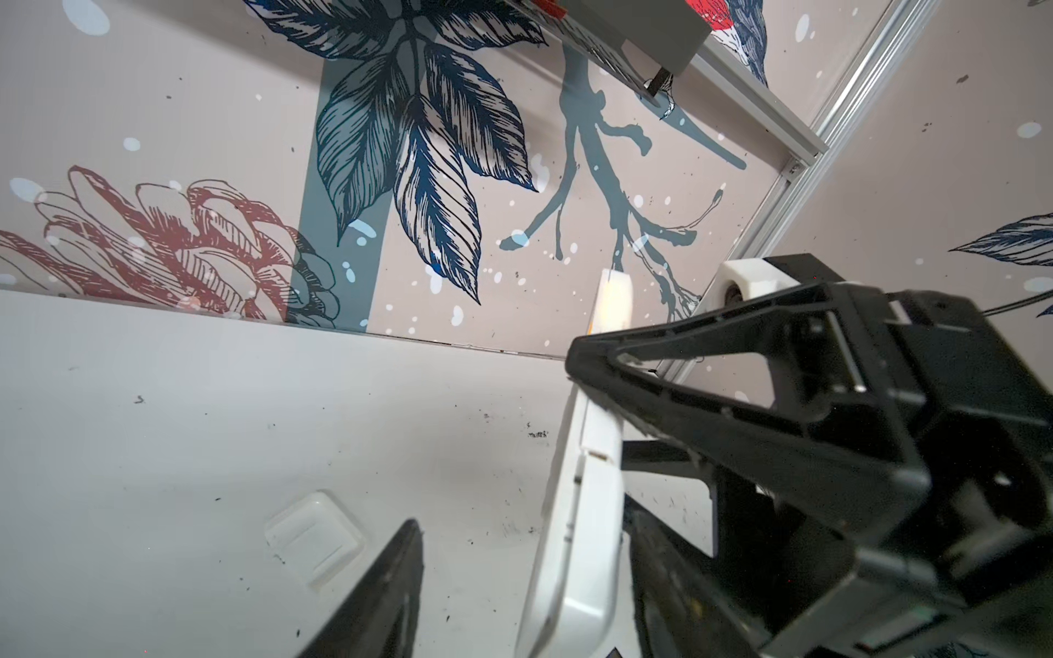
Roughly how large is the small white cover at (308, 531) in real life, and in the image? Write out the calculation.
True span ~ 5.2 cm
Opposite edges: (289, 508), (340, 569)
Span in pixels = sqrt((340 - 289)**2 + (569 - 508)**2) = 80 px
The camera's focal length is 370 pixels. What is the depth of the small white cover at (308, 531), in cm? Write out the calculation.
Distance from the camera = focal length * true span / span in pixels = 370 * 5.2 / 80 = 24.1 cm
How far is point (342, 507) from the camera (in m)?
0.27
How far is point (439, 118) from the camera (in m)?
0.40
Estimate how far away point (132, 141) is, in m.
0.32
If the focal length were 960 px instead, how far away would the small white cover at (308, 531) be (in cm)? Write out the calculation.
Distance from the camera = focal length * true span / span in pixels = 960 * 5.2 / 80 = 62.4 cm
